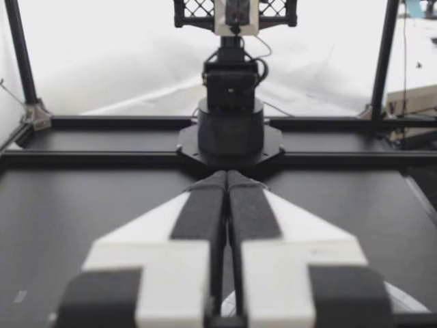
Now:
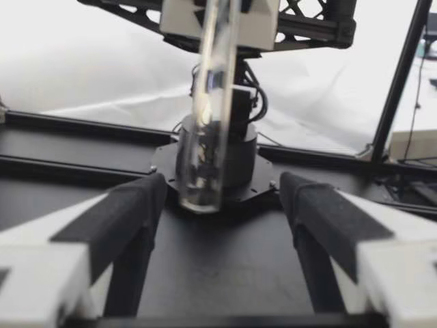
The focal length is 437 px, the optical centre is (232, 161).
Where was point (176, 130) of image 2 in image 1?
[195, 114]
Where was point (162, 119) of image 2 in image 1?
[183, 107]
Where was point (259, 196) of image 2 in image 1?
[270, 159]
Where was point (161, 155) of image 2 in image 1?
[185, 136]
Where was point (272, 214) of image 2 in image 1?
[285, 174]
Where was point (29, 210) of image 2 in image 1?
[84, 190]
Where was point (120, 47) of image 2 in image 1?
[138, 49]
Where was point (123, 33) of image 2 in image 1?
[140, 36]
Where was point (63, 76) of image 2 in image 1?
[94, 81]
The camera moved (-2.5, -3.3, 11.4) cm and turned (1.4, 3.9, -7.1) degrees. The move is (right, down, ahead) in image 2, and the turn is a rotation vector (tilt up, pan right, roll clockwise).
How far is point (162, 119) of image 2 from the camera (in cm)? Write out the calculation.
Match in image 1: (183, 107)
Lens distortion: small
Corrected for the turn = (183, 107) rotated by (-1.4, -3.9, 7.1) degrees = (159, 110)
Shift in y = 110 − 119 = -9 px, too small to triangulate
Estimated depth ≈ 89.8 cm
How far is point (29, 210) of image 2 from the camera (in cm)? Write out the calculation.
Match in image 1: (84, 190)
Lens distortion: small
Corrected for the turn = (84, 190) rotated by (-1.4, -3.9, 7.1) degrees = (47, 181)
Shift in y = 181 − 210 = -29 px
Pixels from centre = 181 − 161 = 20 px
Depth = (focal length × move down − pixels from centre × move ahead) / shift = (437 × (-3.3) − 20 × 11.4) / (-29) = (-1442.1 − 228) / (-29) = -1670.1 / (-29) = 57.6 cm
